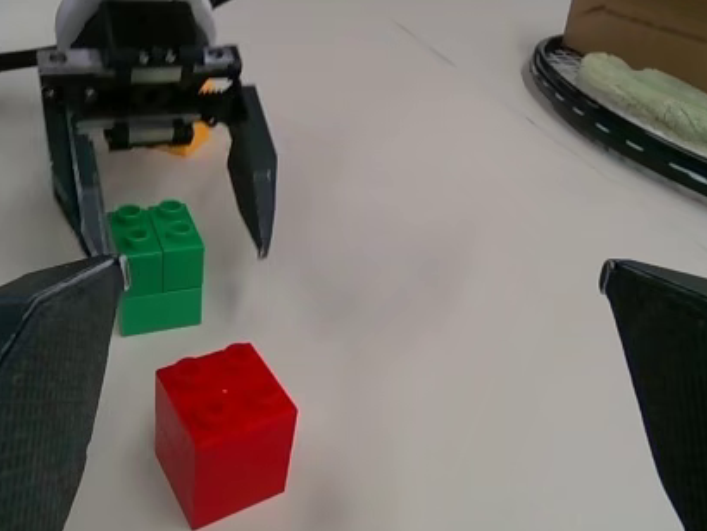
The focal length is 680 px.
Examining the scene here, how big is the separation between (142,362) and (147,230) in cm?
4.7

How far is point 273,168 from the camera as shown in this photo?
258mm

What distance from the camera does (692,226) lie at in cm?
38.9

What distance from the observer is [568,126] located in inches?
19.41

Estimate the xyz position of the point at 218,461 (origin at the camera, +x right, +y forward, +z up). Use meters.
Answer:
(-0.035, 0.179, -0.051)

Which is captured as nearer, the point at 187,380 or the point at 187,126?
the point at 187,380

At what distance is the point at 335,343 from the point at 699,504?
187mm

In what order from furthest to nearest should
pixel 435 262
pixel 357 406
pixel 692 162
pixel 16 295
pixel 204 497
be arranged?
pixel 692 162 → pixel 435 262 → pixel 357 406 → pixel 204 497 → pixel 16 295

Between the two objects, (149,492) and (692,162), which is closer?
(149,492)

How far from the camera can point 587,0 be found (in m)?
0.59

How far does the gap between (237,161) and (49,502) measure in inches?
7.97

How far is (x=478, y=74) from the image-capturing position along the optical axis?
55.8 centimetres

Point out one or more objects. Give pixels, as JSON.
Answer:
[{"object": "orange-yellow cube", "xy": [199, 142]}]

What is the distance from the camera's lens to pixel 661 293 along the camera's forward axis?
0.284ft

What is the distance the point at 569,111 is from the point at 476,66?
0.12 metres

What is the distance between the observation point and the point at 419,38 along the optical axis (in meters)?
0.61

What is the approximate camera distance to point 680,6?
1.676ft

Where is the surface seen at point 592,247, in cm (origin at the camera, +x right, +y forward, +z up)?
(12.1, 35.0, 1.0)
